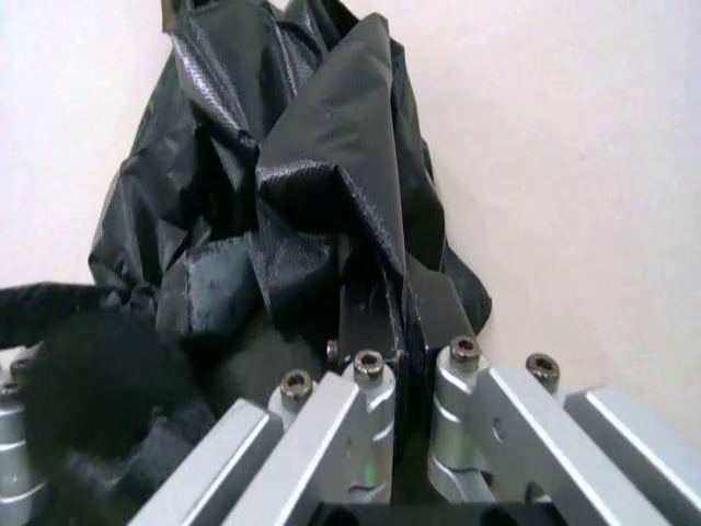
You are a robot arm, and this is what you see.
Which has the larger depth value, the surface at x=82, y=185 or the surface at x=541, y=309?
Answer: surface at x=82, y=185
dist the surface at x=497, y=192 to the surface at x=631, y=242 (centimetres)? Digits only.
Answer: 10.2
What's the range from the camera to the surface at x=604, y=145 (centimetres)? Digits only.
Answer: 26.0
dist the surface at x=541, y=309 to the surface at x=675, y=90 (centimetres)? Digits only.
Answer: 14.5
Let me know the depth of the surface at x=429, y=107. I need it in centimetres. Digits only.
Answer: 28.1
